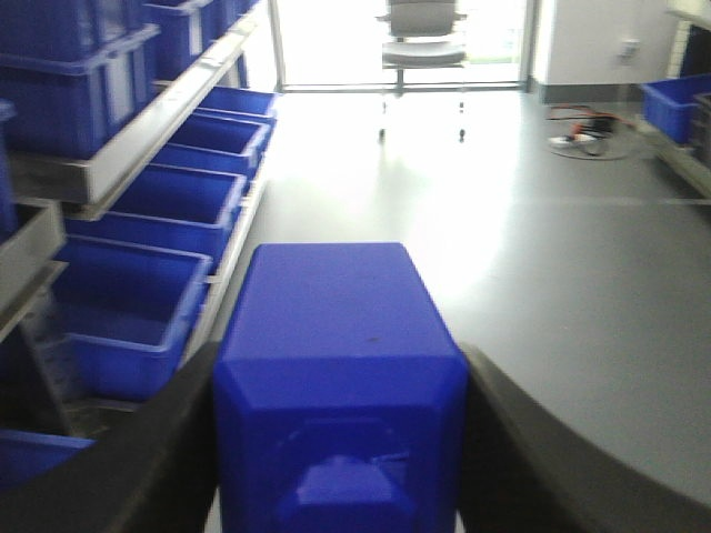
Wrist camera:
So how far away from us is the spot at pixel 552,149 in this picture? A rough figure will do. Use a full sentence.
Relative to the camera, the spot at pixel 552,149 sits at a depth of 2.9 metres.
I want to know how far the spot at pixel 153,334 is from the camera. A rough figure will do. Use a full sentence.
Seen from the camera, the spot at pixel 153,334 lies at a depth of 1.4 metres.
What's the range from the camera to the spot at pixel 649,272? A rough figure will do. Use a full sentence.
Measured from the camera, the spot at pixel 649,272 is 1.9 metres away.
Along the viewing direction, how far away is the spot at pixel 431,344? A rough figure will do. Use a full sentence.
The spot at pixel 431,344 has a depth from the camera of 0.1 metres.
does the camera sit more than 0.1 metres from the spot at pixel 518,469
Write 1 for yes and 0 for no.
0
Assess if the spot at pixel 104,396 is at a larger distance from the camera than the spot at pixel 331,130. Write 1 for yes and 0 for no.
0
How long would a straight line from the spot at pixel 649,272 to the spot at pixel 518,469 be? A rough figure will do. Use a full sentence.
From the spot at pixel 649,272 to the spot at pixel 518,469 it is 2.1 metres.
